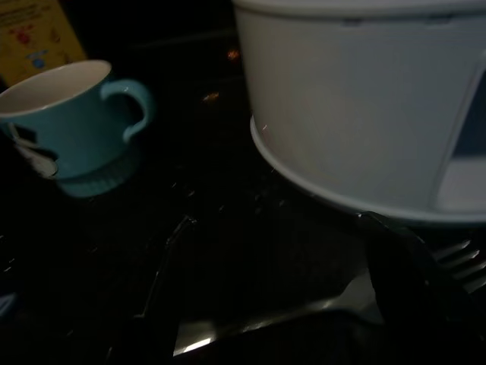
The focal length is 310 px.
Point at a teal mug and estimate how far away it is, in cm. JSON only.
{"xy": [73, 115], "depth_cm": 19.4}
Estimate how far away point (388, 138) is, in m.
0.136
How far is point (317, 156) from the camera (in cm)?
16.8
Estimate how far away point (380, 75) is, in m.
0.119
